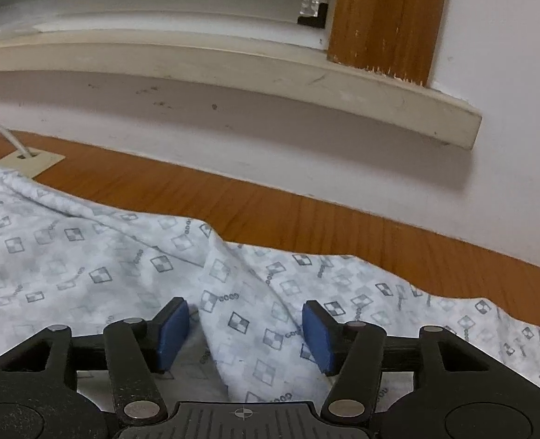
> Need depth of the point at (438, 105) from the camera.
19.4 centimeters.
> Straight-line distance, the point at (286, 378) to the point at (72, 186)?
22.0 centimeters.
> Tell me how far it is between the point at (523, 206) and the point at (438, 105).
13.6 centimeters.
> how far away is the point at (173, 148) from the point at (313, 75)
14.6 centimeters.
